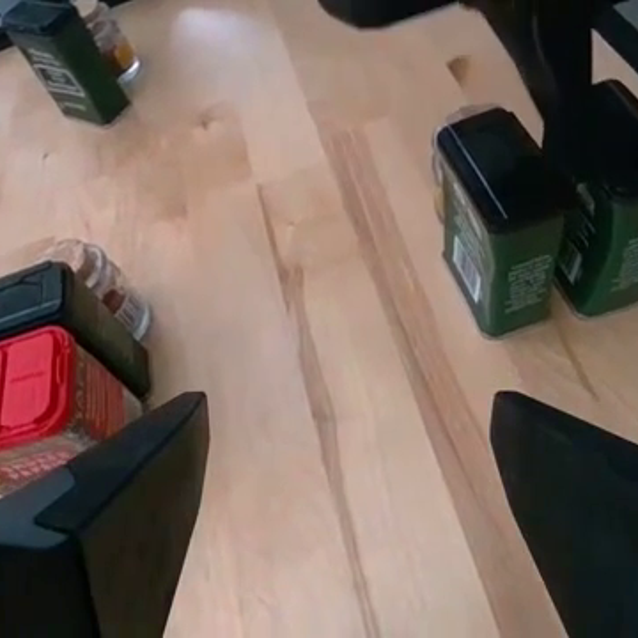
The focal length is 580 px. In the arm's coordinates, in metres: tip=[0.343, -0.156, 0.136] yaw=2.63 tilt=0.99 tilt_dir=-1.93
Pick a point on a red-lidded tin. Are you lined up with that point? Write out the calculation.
Red-lidded tin: at (23, 401)
Spot straight below the gripper: (400, 581)
Offset right in the picture ~ -0.127 m
Offset up in the picture ~ 0.051 m
Picture right, in the arm's axes = (cos(yaw), sin(yaw)) = (cos(2.63), sin(2.63)) = (-0.872, 0.490)
Picture up, in the arm's axes = (-sin(yaw), cos(yaw)) = (-0.490, -0.872)
Move = offset right * picture right + offset up * picture up = -0.127 * (-0.872, 0.490) + 0.051 * (-0.490, -0.872) = (0.086, -0.107) m
Target = tip + move = (0.343, -0.156) + (0.086, -0.107) = (0.429, -0.263) m
Length of the move = sqrt(0.086**2 + (-0.107)**2) = 0.137 m
Lined up (within 0.02 m)? 0.137 >= 0.02, so no
